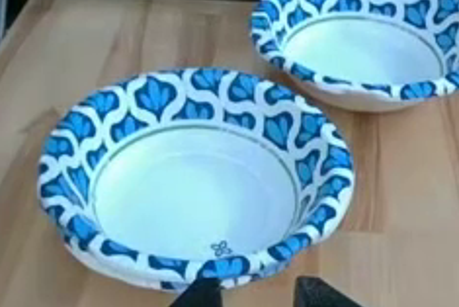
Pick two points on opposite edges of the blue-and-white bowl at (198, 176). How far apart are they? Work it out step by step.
Actual span ≈ 18.1 cm
Edge pixels: (40, 178), (352, 178)
Span in the image = 352 - 40 = 312 px
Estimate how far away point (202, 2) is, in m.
0.61
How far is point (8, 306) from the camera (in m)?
0.36
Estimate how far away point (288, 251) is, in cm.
33.3
